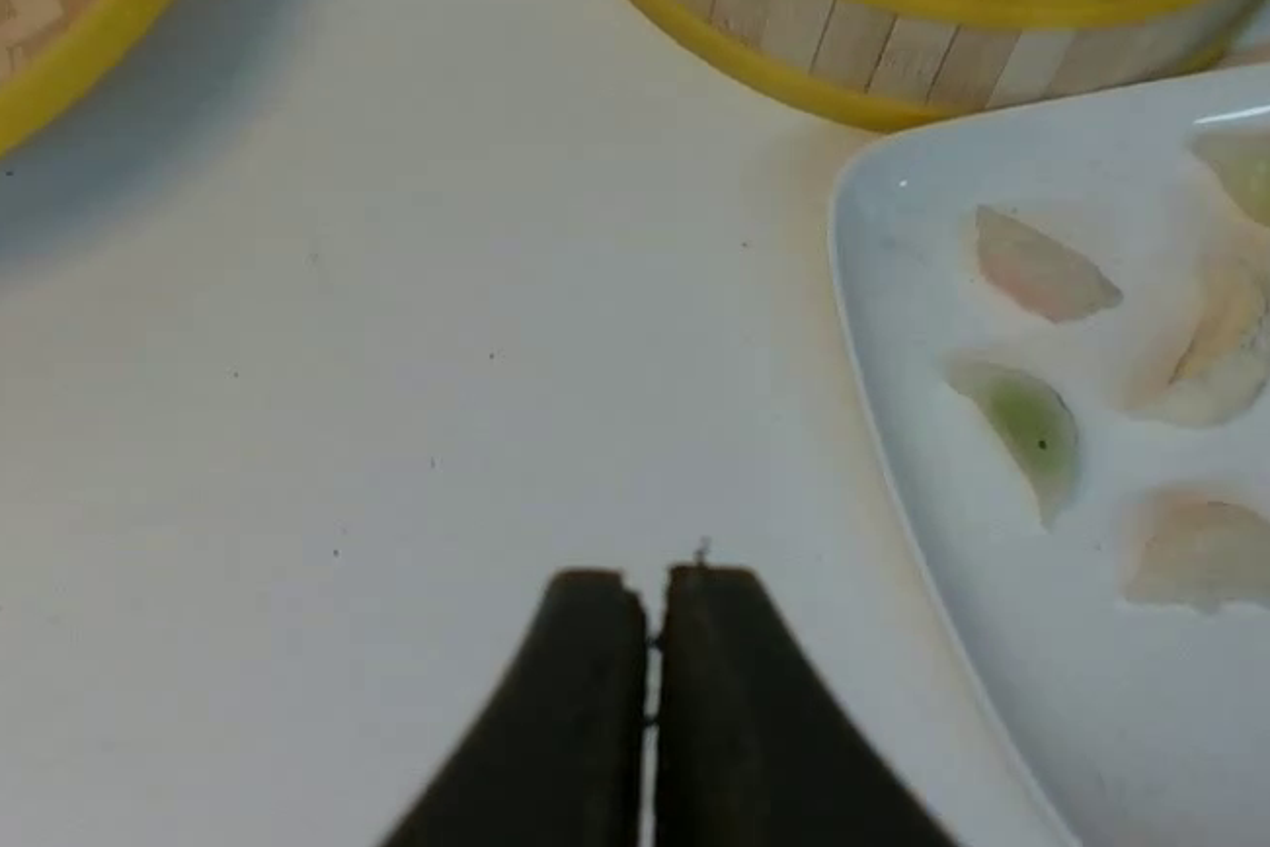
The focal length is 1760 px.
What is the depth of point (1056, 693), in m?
0.462
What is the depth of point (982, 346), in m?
0.513
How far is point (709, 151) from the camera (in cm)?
54.3
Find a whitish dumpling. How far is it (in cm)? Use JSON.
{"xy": [1216, 557], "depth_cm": 48.3}
